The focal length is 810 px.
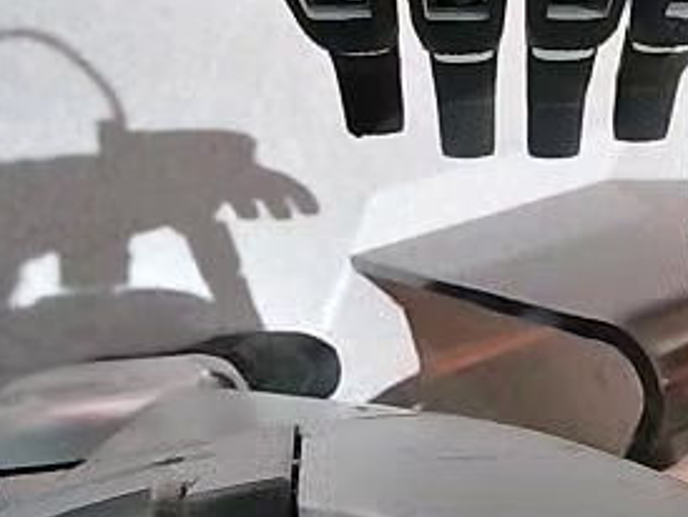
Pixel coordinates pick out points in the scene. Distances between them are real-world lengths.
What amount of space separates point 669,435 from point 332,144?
38.9 cm

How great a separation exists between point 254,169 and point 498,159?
203 mm

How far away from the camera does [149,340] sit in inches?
23.66

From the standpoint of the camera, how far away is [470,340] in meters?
0.665

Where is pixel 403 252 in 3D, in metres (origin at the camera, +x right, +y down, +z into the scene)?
(0.047, -0.004, 0.649)

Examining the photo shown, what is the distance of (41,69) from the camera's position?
585 millimetres

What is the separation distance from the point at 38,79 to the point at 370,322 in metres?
0.282

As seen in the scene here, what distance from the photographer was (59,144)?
0.587 metres

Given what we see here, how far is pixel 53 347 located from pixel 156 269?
7.8cm

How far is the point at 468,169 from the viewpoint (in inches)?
26.48

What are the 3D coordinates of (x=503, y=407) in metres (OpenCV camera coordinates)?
(0.131, 0.124, 0.666)

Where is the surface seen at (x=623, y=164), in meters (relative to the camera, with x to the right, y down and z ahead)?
(0.259, -0.087, 0.722)

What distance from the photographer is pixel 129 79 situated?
0.600 metres

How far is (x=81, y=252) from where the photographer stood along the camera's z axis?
0.589 metres

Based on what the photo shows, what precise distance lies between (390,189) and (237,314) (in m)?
0.150

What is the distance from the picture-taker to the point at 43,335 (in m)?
0.582

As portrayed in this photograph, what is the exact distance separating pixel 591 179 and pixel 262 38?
309mm

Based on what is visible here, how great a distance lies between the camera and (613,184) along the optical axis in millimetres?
714
